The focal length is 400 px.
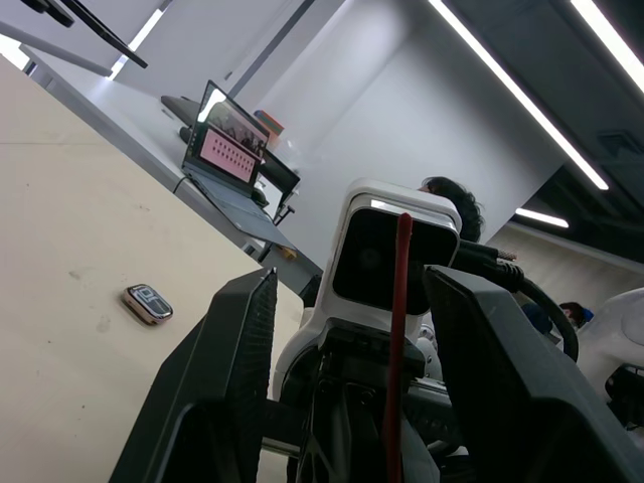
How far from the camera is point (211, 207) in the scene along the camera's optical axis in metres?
0.963

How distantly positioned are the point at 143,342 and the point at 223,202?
0.758 m

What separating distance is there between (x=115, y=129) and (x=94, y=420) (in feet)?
2.899

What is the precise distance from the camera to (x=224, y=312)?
0.073 metres

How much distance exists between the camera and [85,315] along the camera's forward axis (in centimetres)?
27.6

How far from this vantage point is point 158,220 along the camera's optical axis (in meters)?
0.516

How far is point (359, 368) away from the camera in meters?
0.136

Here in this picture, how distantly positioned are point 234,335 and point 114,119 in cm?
105.2

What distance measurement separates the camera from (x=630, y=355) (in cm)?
24.5

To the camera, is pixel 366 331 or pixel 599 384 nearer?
pixel 366 331

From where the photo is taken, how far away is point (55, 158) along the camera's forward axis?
441mm

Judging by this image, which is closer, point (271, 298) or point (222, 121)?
point (271, 298)

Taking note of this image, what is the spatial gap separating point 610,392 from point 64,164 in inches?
21.65

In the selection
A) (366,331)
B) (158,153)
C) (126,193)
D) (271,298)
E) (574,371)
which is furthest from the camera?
(158,153)

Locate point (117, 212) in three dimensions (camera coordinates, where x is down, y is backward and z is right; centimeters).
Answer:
(-3.3, -44.4, -23.1)

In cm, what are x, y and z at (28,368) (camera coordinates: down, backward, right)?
(6.9, -21.0, -15.8)

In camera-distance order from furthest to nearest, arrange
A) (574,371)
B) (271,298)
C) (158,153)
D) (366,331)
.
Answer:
(158,153), (366,331), (271,298), (574,371)

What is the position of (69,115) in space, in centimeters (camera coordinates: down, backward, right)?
(-19.5, -60.1, -38.7)

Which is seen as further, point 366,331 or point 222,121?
point 222,121

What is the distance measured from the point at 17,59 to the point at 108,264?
893 millimetres

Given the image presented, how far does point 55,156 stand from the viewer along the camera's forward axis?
44.5 cm

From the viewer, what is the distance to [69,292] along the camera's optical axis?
0.282 metres

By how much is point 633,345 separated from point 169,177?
36.27 inches
